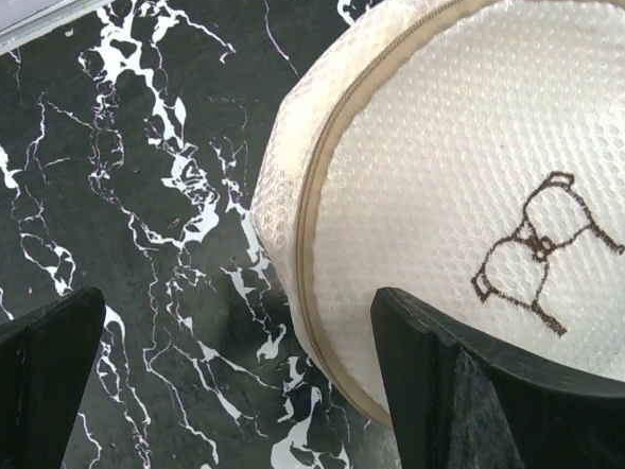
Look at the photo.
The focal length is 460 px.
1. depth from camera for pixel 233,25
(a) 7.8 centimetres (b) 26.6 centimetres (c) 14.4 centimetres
b
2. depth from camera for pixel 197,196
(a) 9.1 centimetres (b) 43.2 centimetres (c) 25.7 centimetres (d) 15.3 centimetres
c
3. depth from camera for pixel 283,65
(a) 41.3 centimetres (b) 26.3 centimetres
b
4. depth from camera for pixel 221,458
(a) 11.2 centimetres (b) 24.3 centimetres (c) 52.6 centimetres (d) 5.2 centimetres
b
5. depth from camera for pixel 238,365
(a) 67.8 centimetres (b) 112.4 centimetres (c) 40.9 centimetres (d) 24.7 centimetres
d
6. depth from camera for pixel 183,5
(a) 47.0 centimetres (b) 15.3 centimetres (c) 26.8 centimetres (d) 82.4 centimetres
c
